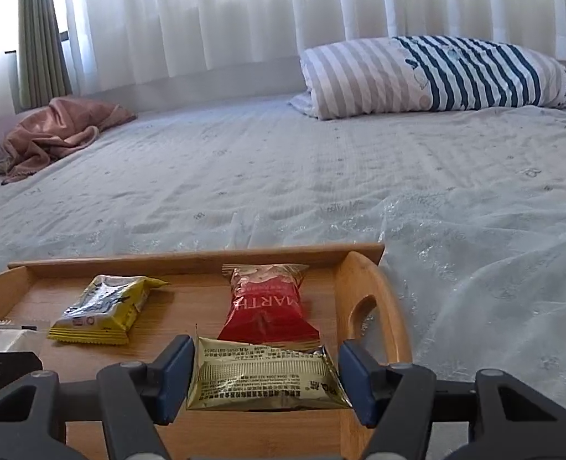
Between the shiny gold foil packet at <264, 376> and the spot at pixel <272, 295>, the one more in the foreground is the shiny gold foil packet at <264, 376>.
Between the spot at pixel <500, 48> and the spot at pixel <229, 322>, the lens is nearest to the spot at pixel <229, 322>.
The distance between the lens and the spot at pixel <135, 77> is 1.524 m.
